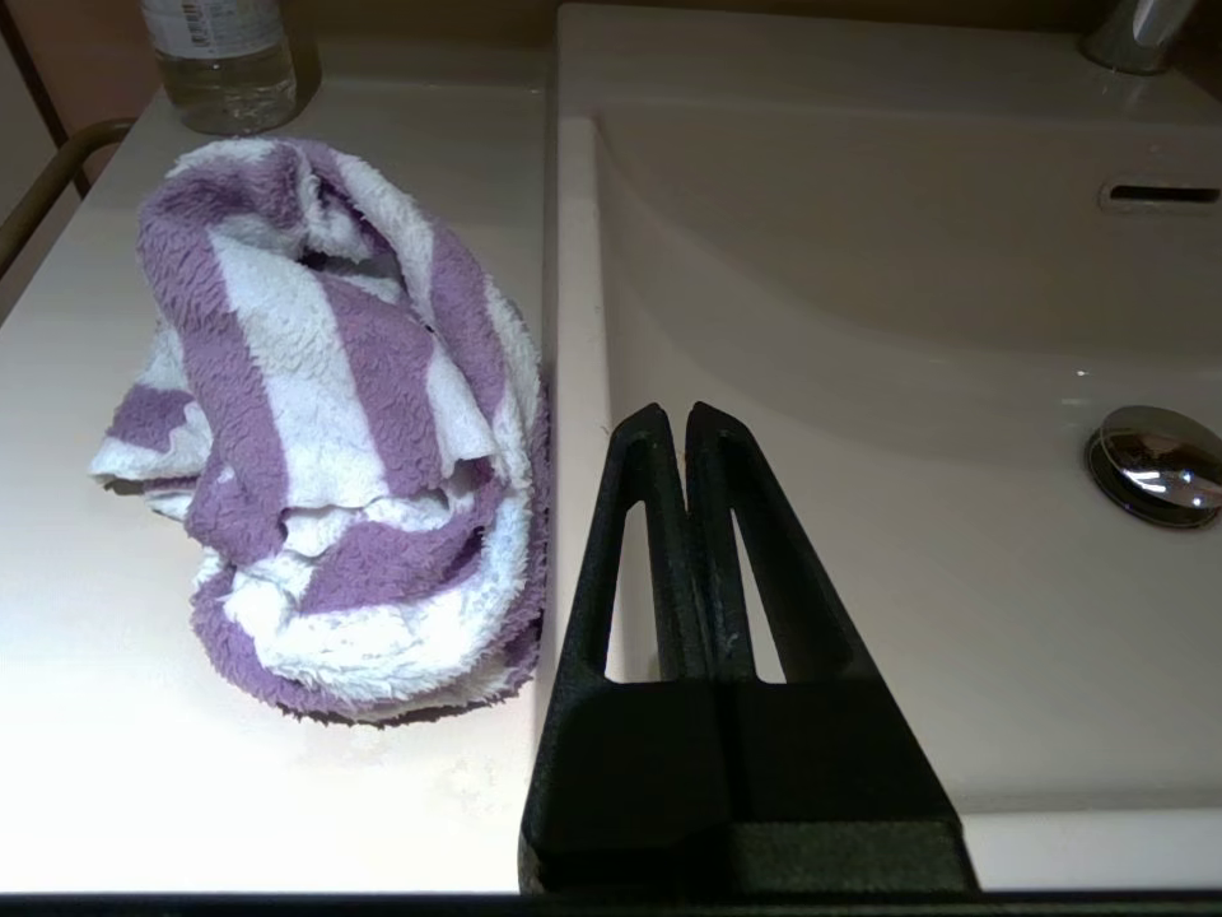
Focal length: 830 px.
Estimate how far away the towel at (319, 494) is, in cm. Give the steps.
Physical size ≈ 16.7 cm
Opposite edges: (308, 714), (337, 151)
Size in the image = sqrt((337 - 308)^2 + (714 - 151)^2) = 564 px
Depth = focal length * physical size / size in the image = 830 * 16.7 / 564 = 24.6 cm
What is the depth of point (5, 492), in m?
0.272
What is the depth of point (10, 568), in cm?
25.4
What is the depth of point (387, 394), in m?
0.224
